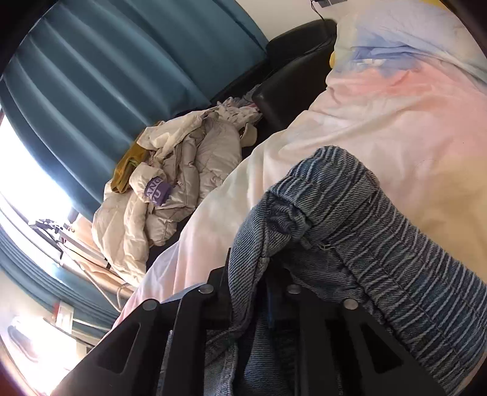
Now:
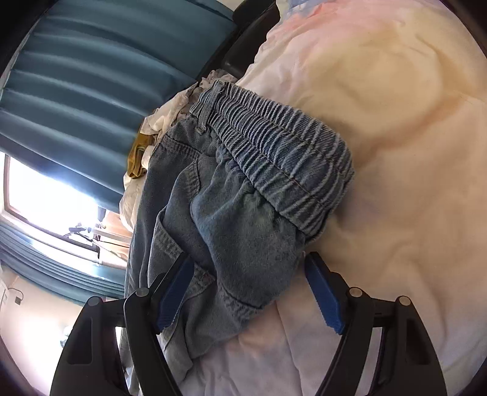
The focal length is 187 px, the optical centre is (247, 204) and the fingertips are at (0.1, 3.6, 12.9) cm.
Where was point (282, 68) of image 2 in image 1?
[406, 157]
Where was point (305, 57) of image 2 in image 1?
[439, 157]
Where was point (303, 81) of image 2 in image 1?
[430, 191]
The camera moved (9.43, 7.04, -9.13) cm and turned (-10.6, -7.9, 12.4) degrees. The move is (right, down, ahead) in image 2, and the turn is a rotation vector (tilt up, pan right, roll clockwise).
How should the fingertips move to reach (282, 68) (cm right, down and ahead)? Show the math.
Match in image 1: (406, 157)
Lens distortion: too large to triangulate
Depth by eye ≈ 17.7 cm
Right of the camera ≈ 4.2 cm
Down from the camera ≈ -16.3 cm
Offset = (right, down, depth) − fingertips = (4.2, -16.3, 17.7) − (0.1, 3.6, 12.9) = (4.1, -19.9, 4.8) cm
Between the fingers? no
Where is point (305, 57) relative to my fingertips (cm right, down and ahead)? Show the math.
Match in image 1: (439, 157)
Lens distortion: too large to triangulate
Depth by eye ≈ 14.7 cm
Right of the camera ≈ 6.2 cm
Down from the camera ≈ -15.9 cm
Offset = (right, down, depth) − fingertips = (6.2, -15.9, 14.7) − (0.1, 3.6, 12.9) = (6.1, -19.5, 1.8) cm
Between the fingers? no
